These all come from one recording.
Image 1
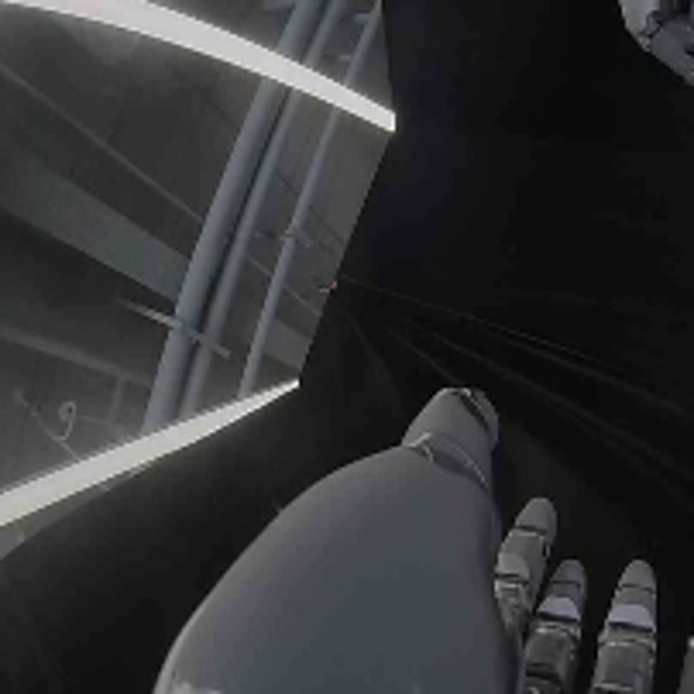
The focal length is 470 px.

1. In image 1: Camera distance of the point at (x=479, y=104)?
1.57 m.
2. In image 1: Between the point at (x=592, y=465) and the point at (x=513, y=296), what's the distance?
0.45 m.
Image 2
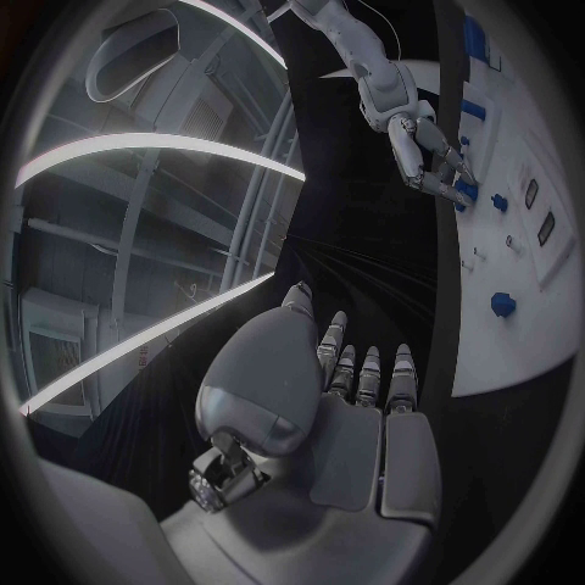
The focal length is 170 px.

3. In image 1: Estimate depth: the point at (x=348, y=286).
1.59 m.
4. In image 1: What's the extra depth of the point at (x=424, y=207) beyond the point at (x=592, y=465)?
0.64 m.
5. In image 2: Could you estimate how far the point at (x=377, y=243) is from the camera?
1.10 m.
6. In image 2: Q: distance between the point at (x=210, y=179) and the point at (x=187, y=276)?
1.19 m.
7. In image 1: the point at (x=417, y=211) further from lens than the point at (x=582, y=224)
Yes.
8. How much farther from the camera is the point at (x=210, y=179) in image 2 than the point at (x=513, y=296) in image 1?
0.78 m.
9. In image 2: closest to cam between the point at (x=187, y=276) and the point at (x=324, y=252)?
The point at (x=324, y=252).
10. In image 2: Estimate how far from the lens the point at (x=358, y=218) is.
1.23 m.
